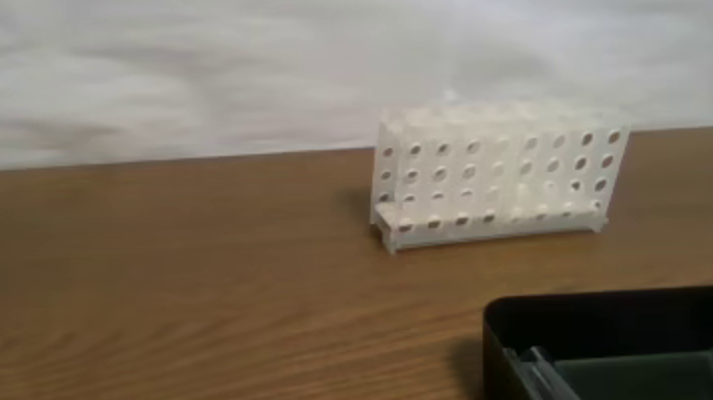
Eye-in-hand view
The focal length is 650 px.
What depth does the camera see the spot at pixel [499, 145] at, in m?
The depth is 0.475 m.
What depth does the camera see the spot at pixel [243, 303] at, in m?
The depth is 0.416 m.
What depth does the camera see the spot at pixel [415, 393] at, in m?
The depth is 0.355 m.
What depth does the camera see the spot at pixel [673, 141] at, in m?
The depth is 0.728 m.
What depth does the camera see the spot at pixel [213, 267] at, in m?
The depth is 0.454 m.
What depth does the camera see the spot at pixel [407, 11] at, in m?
The depth is 0.614 m.
